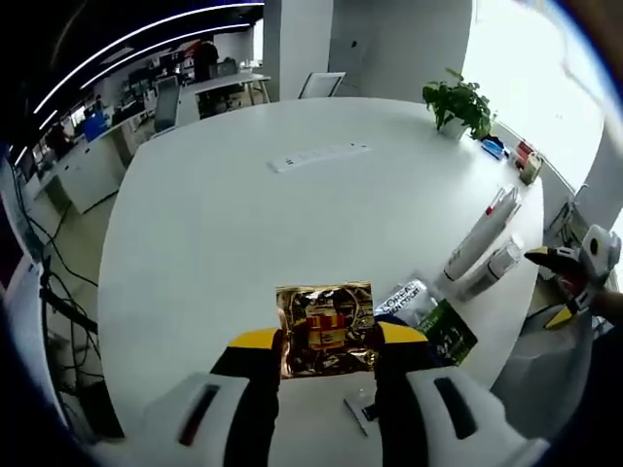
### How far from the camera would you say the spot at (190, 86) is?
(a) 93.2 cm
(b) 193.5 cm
(b) 193.5 cm

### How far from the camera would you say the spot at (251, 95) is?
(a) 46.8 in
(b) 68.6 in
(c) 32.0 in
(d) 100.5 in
(d) 100.5 in

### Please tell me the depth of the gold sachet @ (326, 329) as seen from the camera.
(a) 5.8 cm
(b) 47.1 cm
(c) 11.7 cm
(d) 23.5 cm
(c) 11.7 cm

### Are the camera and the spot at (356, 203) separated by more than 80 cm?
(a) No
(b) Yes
(a) No

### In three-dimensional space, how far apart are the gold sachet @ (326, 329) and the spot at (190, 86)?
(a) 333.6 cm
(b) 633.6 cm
(a) 333.6 cm

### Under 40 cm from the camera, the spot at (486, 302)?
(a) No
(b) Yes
(b) Yes

